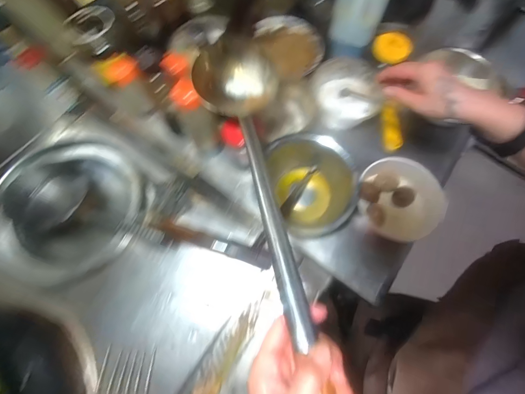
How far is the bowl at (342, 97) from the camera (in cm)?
68.2
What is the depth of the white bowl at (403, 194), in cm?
59.6
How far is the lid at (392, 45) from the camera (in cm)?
64.2
